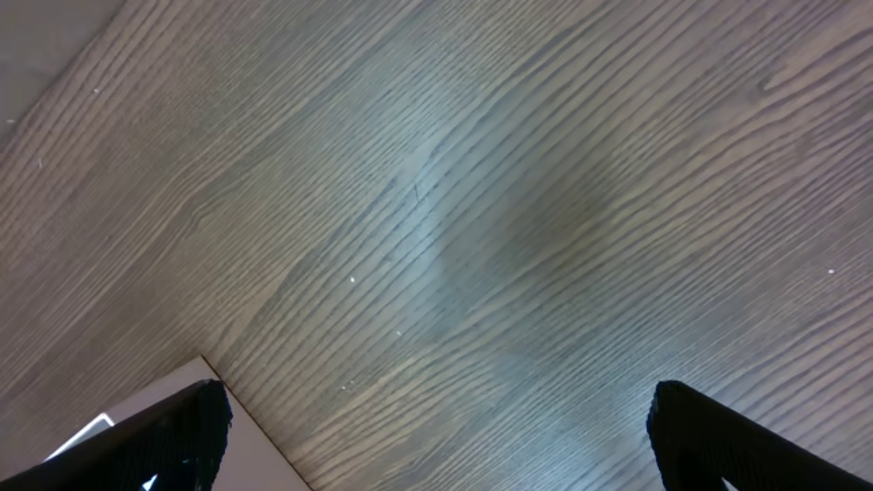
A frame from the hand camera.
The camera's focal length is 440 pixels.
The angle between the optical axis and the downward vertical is 10°.
